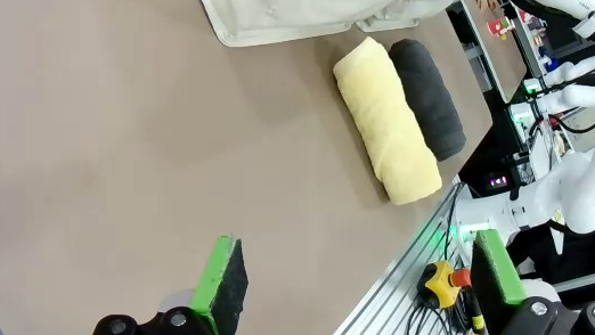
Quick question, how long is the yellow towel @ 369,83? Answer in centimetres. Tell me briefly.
Judging from the image, the yellow towel @ 369,83 is about 20.9 cm long.

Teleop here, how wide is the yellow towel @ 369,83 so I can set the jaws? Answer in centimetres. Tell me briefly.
Measured across, the yellow towel @ 369,83 comes to 7.2 cm.

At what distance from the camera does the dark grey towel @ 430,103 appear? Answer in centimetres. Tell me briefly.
Seen from the camera, the dark grey towel @ 430,103 lies at a depth of 66.2 cm.

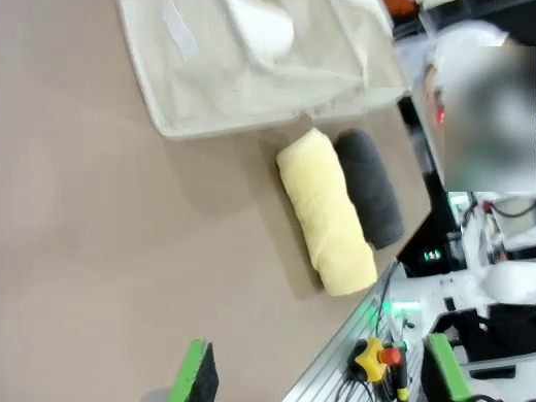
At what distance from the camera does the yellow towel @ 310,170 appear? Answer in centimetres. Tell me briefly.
Seen from the camera, the yellow towel @ 310,170 lies at a depth of 47.1 cm.

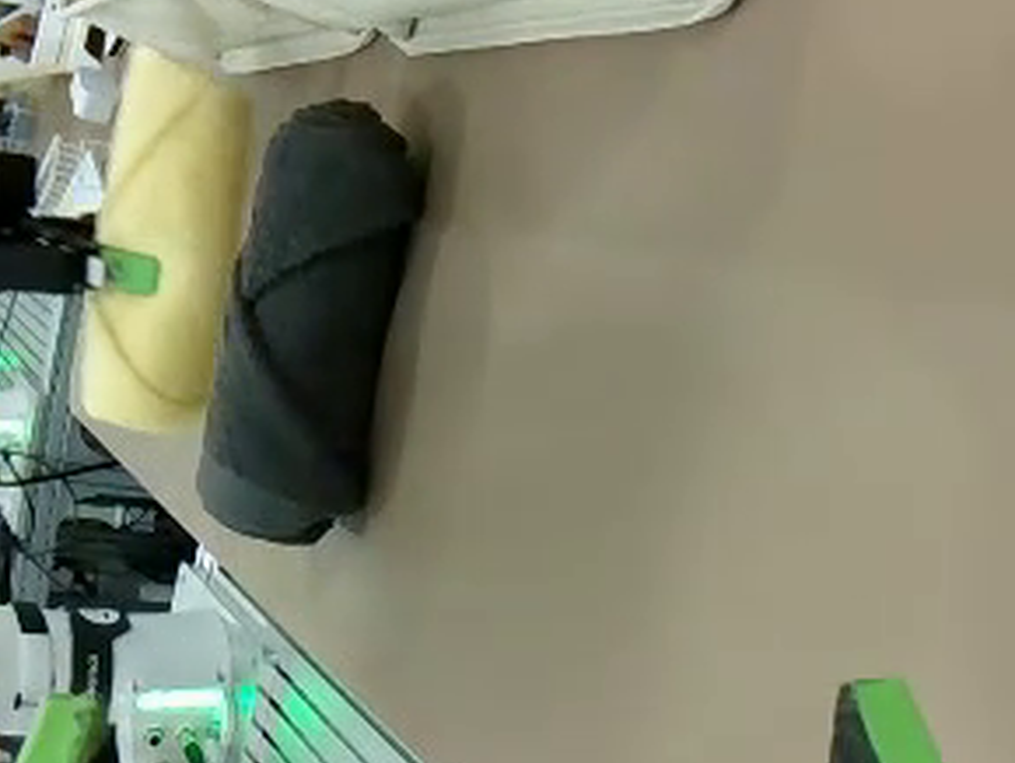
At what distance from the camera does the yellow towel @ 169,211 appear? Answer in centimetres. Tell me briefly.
Seen from the camera, the yellow towel @ 169,211 lies at a depth of 77.1 cm.

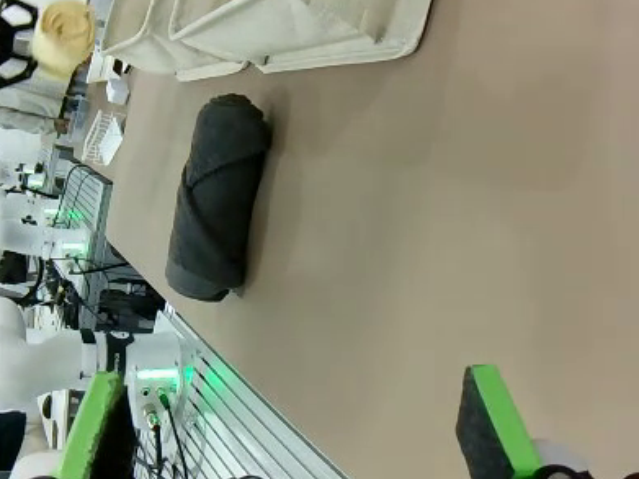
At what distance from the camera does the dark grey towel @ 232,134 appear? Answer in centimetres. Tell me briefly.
Seen from the camera, the dark grey towel @ 232,134 lies at a depth of 57.2 cm.

